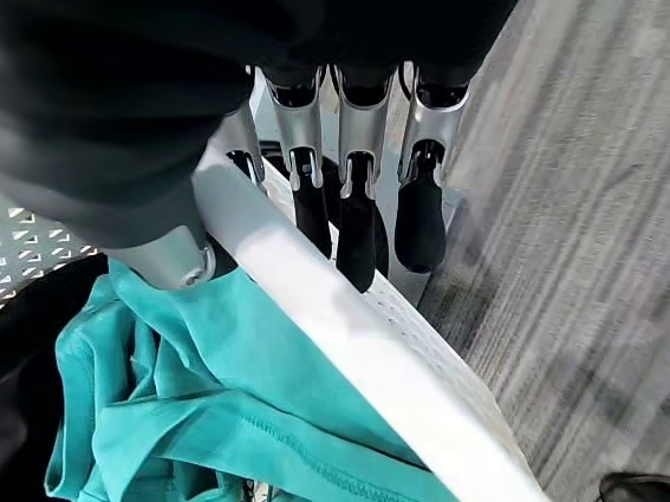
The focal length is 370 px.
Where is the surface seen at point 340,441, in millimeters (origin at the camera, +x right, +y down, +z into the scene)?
(3, 84, 162)

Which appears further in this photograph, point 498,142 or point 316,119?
point 498,142

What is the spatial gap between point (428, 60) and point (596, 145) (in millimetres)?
708

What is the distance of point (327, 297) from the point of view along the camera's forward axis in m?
0.100

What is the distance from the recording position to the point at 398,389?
9.7 cm

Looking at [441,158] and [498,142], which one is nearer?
[441,158]

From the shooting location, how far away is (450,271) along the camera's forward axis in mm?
657

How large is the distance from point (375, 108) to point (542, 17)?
80.3cm

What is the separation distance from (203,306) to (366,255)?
0.224 feet

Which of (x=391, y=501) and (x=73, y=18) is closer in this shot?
(x=73, y=18)

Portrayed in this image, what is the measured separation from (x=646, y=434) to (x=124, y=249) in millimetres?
741

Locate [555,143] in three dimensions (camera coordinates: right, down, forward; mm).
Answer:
(391, -190, 672)

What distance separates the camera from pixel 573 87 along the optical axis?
2.183 feet

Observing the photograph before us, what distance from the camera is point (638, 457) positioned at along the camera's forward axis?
1.796 feet

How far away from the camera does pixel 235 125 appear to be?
11.1 cm

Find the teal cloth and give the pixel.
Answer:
(208, 399)

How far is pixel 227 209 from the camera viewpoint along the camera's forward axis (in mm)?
102

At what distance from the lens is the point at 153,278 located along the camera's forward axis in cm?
8.7
